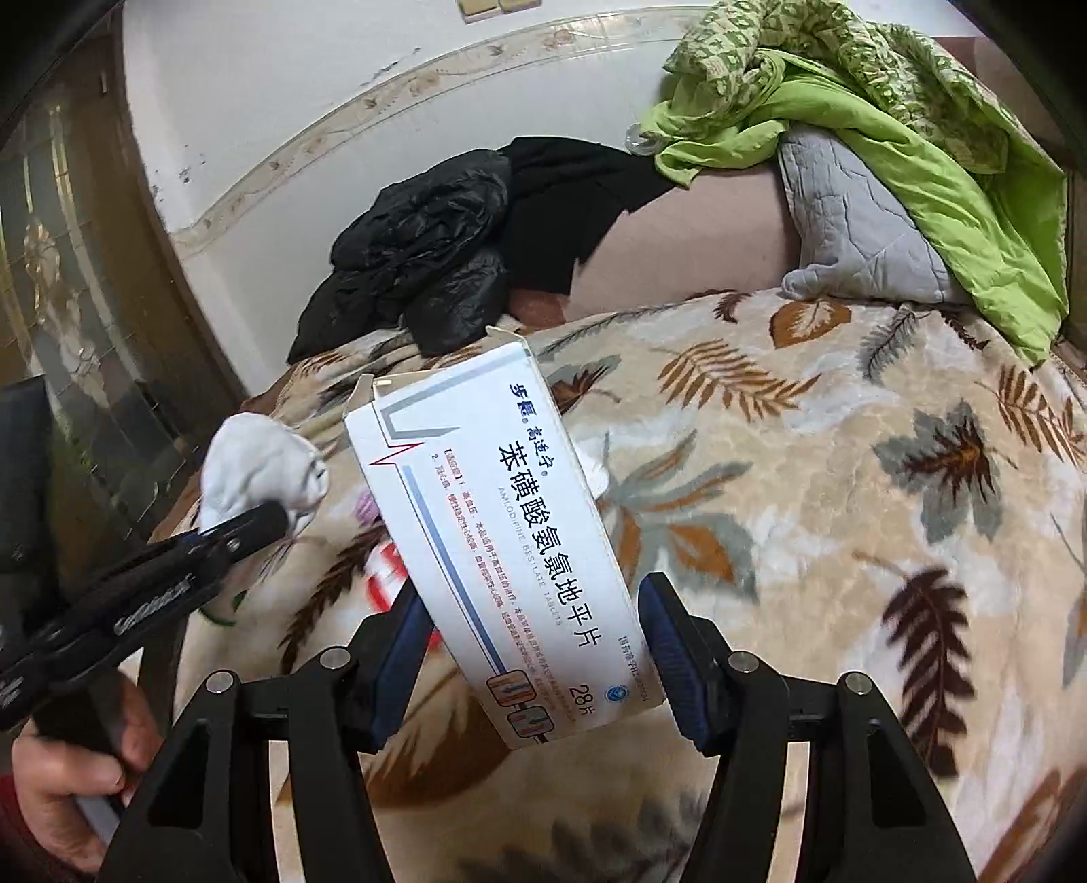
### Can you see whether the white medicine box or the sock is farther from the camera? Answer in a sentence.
Out of the white medicine box and the sock, the one further from the camera is the sock.

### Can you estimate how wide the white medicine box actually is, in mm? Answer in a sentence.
The span of the white medicine box from edge to edge is 50 millimeters.

